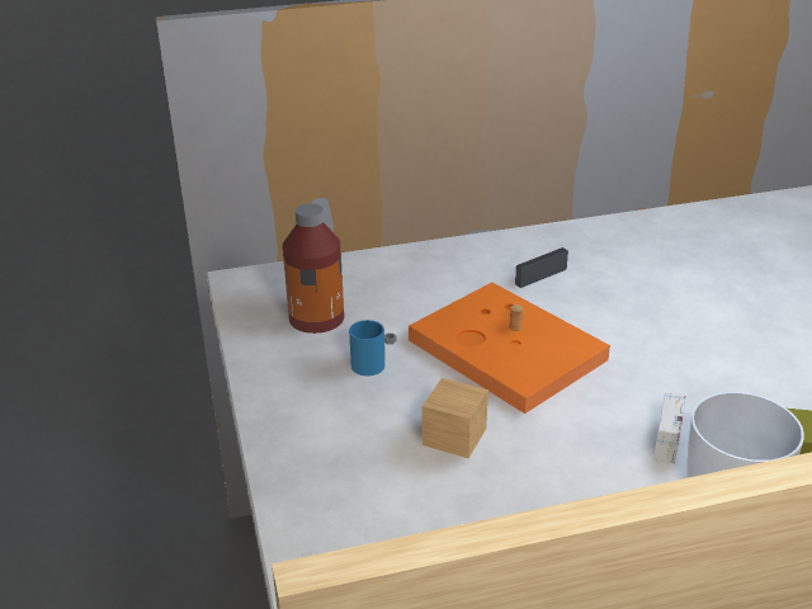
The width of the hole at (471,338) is 32 millimeters.
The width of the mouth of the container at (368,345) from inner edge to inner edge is 33 millimeters.
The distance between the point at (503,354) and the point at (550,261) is 200 millimeters.
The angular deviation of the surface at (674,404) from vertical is 90 deg.
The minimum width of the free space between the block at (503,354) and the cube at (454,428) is 44 millimeters.
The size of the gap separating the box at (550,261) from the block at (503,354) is 37 millimeters.
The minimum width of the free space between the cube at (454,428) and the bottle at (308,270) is 194 millimeters.
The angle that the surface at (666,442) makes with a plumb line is 0 deg.
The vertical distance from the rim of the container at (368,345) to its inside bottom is 44 millimeters.
